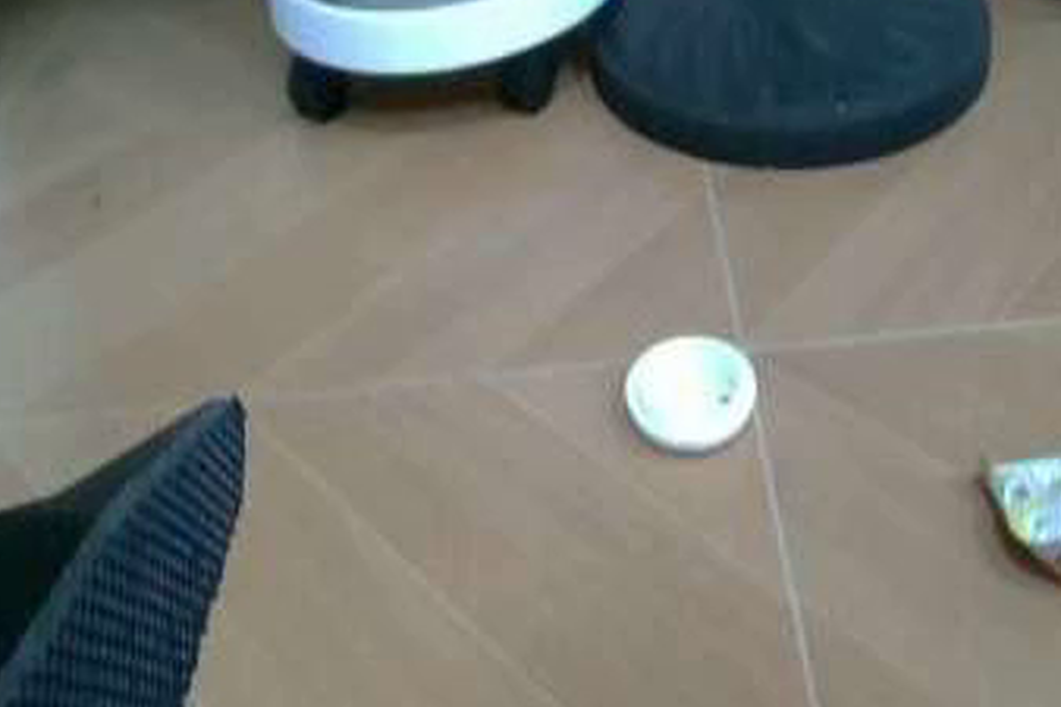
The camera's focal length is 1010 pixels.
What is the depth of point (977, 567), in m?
0.63
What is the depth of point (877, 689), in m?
0.58
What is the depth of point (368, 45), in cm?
98.5
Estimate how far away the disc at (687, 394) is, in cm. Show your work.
Actual size ≈ 9.7 cm
Endpoints: (623, 394), (758, 394)
Apparent size = 758 - 623 = 135 px
Distance = focal length * actual size / apparent size = 1010 * 9.7 / 135 = 72.6 cm
